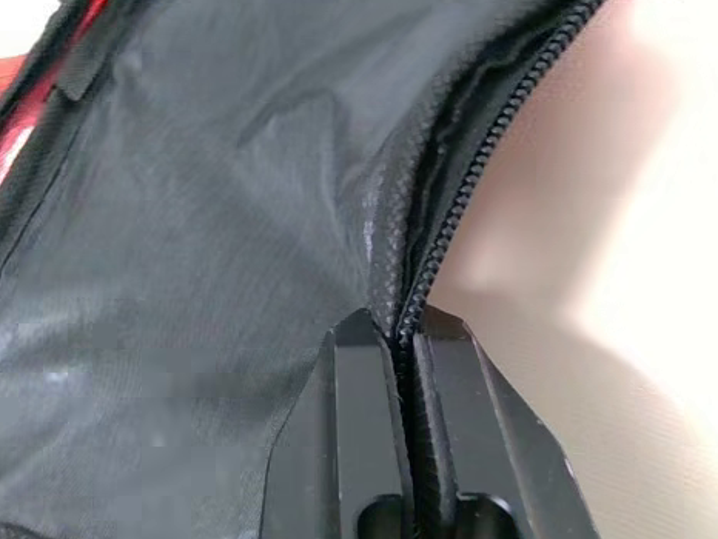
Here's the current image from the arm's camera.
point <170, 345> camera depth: 11.5 cm
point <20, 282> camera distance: 13.7 cm
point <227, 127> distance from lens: 13.5 cm
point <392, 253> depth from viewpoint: 8.6 cm
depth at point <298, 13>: 13.9 cm
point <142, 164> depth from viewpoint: 14.1 cm
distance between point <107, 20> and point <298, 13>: 6.3 cm
